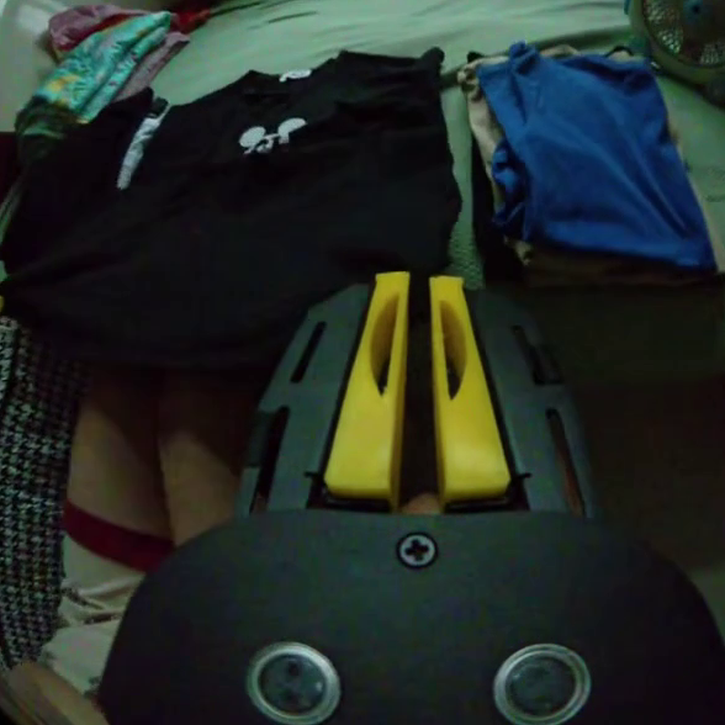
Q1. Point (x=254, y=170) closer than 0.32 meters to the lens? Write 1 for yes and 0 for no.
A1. 0

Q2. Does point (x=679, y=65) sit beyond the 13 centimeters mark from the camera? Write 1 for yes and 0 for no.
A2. 1

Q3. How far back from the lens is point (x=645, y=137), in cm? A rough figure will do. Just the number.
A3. 23

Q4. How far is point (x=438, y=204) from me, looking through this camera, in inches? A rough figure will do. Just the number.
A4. 13

